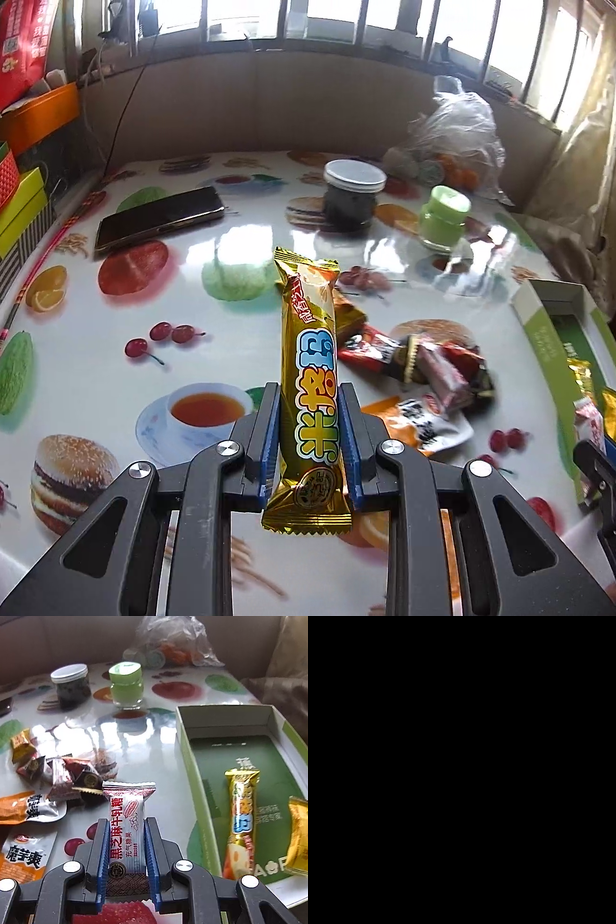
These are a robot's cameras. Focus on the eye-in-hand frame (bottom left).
> Can you estimate how wide the green-lidded jar at (125, 684) actually is, in cm?
5.1
> What's the camera's distance to the green-lidded jar at (125, 684), in cm?
31.7
> which is nearer, the white lid at (69, 672) or the yellow candy at (303, 838)
yellow candy
